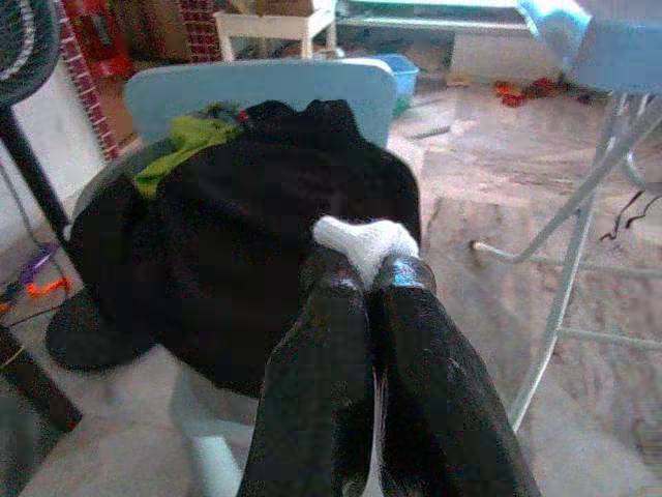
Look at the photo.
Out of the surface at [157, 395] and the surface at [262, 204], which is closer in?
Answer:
The surface at [262, 204]
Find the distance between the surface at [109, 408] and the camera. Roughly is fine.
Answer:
Approx. 86 centimetres
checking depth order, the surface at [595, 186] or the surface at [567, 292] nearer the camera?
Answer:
The surface at [595, 186]
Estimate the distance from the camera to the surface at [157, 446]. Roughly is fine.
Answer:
Approx. 81 centimetres
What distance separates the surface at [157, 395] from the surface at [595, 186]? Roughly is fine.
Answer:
Approx. 91 centimetres
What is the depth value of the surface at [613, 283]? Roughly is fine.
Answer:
Approx. 110 centimetres
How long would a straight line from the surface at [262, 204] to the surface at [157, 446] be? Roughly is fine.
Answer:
Approx. 68 centimetres
